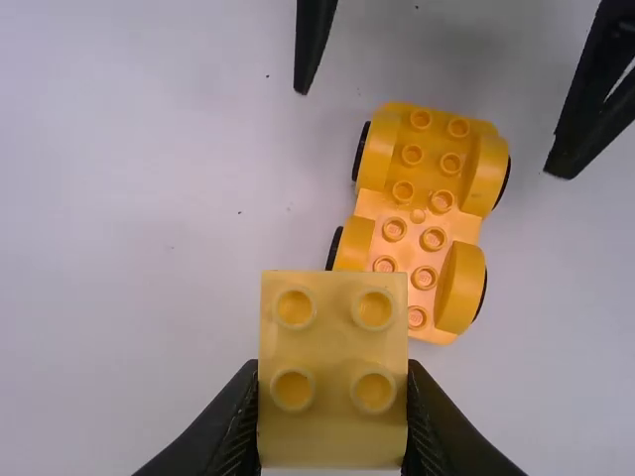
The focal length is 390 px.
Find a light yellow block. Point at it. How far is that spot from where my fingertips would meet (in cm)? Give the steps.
Where the fingertips would meet: pixel (328, 382), depth: about 9.5 cm
Light yellow block: pixel (333, 327), depth: about 8.3 cm
Ahead = object depth - fingertip depth = 8.3 - 9.5 = -1.2 cm
Right of the fingertips: about 0.1 cm
Down from the fingertips: about -1.6 cm
Distance = sqrt(ahead^2 + right^2 + down^2) = sqrt((-1.2)^2 + 0.1^2 + (-1.6)^2) = 2.0 cm
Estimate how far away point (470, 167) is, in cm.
15.0
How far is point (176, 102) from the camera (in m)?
0.192
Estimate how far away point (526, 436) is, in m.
0.161
